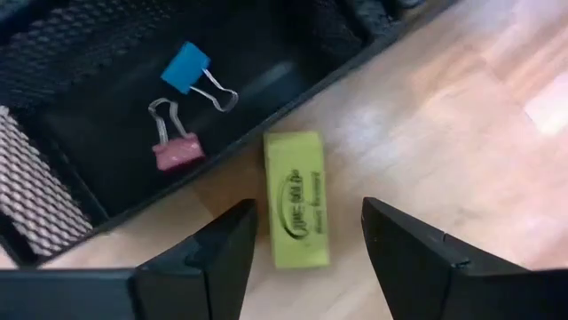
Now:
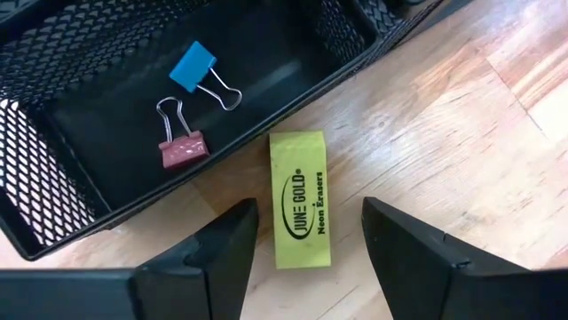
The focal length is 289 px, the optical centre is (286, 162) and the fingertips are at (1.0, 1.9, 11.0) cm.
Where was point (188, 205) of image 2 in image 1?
[186, 207]
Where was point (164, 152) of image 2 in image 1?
[159, 155]
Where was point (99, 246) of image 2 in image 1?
[97, 251]
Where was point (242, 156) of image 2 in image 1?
[239, 157]
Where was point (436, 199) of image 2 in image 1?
[432, 195]
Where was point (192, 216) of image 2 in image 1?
[186, 218]
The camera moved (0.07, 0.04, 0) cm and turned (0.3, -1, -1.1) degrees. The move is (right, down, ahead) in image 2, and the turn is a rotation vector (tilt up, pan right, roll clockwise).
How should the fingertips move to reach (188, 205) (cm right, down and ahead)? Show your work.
Same point in image 1: (186, 207)
Lens distortion: small
With the camera's turn undone = (186, 207) rotated by (-0.3, 1, 1.1) degrees = (191, 206)
Shift in x = 191 − 188 = 3 px, too small to triangulate
Depth ≈ 9.6 cm
Right of the camera = (x − centre x) × depth ÷ focal length = (188 − 286) × 9.6 ÷ 289 = -3.3 cm
Down from the camera = (y − centre y) × depth ÷ focal length = (205 − 162) × 9.6 ÷ 289 = 1.4 cm
From the fingertips = (right, down, depth) − fingertips = (-3.3, 1.4, 9.6) − (1.0, 1.9, 11.0) = (-4.3, -0.5, -1.4) cm
Between the fingers? maybe
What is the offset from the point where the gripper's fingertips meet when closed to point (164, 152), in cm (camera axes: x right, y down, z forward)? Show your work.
Same point in image 1: (159, 155)
Lens distortion: small
With the camera's turn undone = (159, 155) rotated by (-0.3, 1, 1.1) degrees = (165, 154)
Shift in y = 154 − 152 = 2 px, too small to triangulate
Depth ≈ 9.1 cm
Right of the camera = (x − centre x) × depth ÷ focal length = (164 − 286) × 9.1 ÷ 289 = -3.8 cm
Down from the camera = (y − centre y) × depth ÷ focal length = (152 − 162) × 9.1 ÷ 289 = -0.3 cm
From the fingertips = (right, down, depth) − fingertips = (-3.8, -0.3, 9.1) − (1.0, 1.9, 11.0) = (-4.8, -2.2, -1.9) cm
Between the fingers? no
